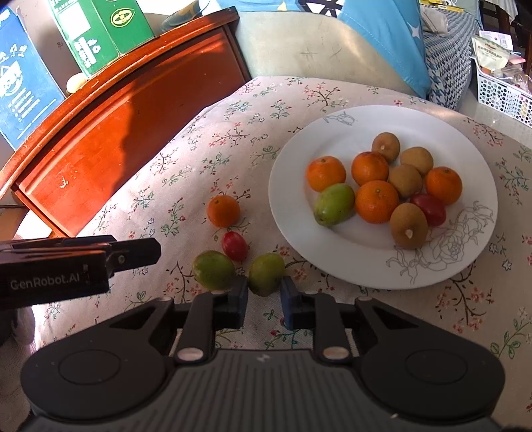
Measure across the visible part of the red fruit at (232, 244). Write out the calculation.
Actual size ≈ 2.6 cm
Edge pixels: (223, 235), (246, 257)
Size in pixels = √((246 − 223)² + (257 − 235)²) = 32 px
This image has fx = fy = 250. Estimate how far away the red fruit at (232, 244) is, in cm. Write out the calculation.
Distance = focal length × actual size ÷ size in pixels = 250 × 2.6 ÷ 32 = 20.3 cm
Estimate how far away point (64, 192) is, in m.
0.29
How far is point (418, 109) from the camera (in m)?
0.23
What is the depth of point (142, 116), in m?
0.33
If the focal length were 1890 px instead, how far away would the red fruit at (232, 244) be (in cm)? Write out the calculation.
Distance = focal length × actual size ÷ size in pixels = 1890 × 2.6 ÷ 32 = 153.6 cm
